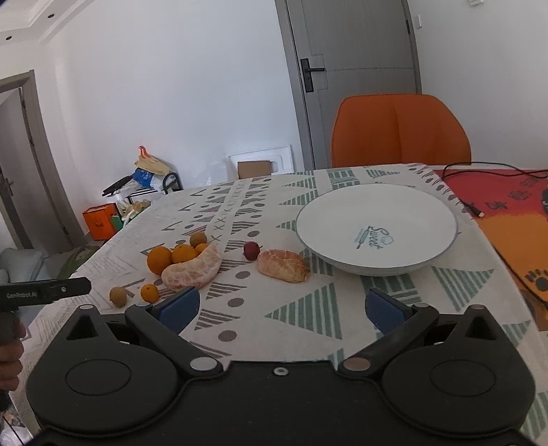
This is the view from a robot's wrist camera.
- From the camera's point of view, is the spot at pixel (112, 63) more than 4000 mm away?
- No.
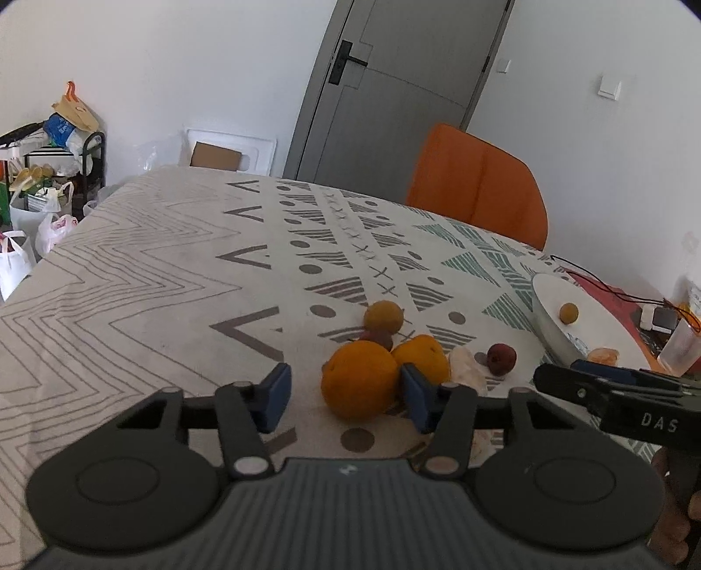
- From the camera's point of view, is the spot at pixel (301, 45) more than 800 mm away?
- Yes.
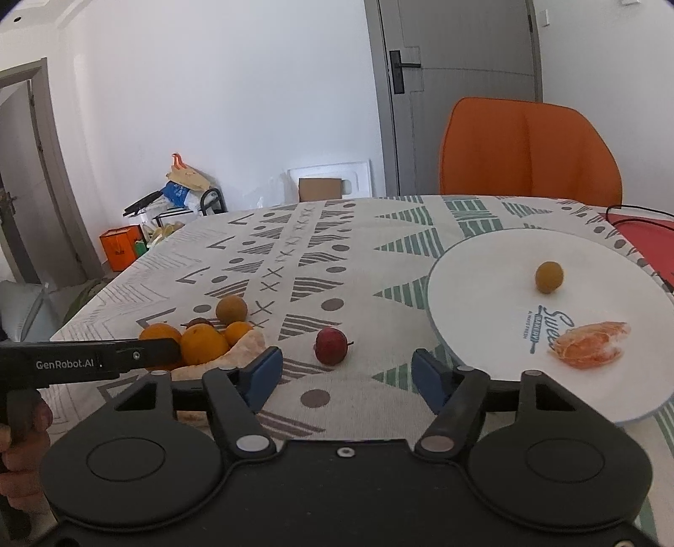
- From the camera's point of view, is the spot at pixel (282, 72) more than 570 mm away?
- Yes.
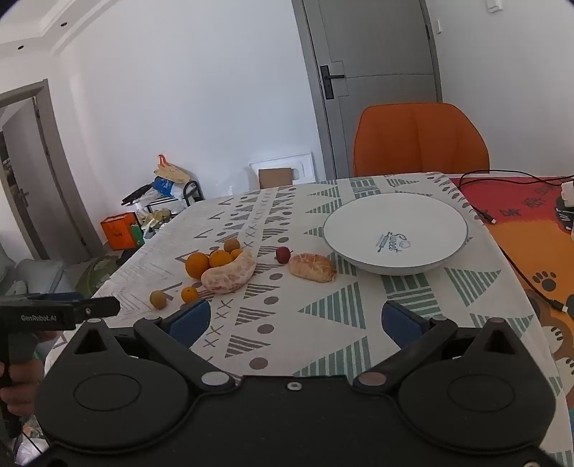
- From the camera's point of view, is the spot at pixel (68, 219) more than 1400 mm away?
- Yes.
